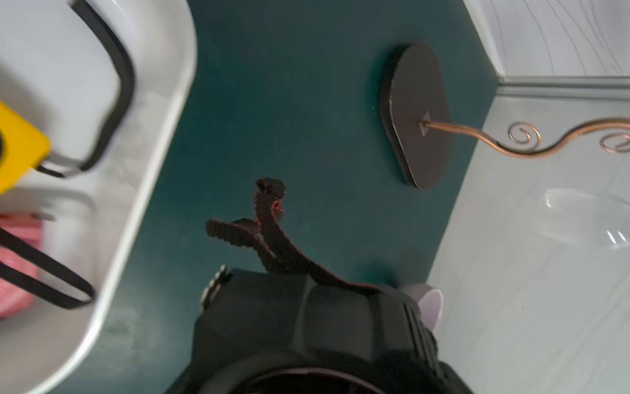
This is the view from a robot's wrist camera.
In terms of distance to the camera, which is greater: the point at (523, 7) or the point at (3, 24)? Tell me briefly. It would be the point at (523, 7).
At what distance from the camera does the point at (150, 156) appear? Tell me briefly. 18.2cm, roughly.
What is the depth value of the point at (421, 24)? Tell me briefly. About 41.6cm from the camera.
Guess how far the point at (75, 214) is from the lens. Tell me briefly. 21.6cm from the camera.
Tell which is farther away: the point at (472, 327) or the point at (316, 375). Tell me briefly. My answer is the point at (472, 327).
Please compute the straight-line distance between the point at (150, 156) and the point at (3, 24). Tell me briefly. 10.2cm
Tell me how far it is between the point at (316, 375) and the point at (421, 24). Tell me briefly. Straight line: 45.1cm.
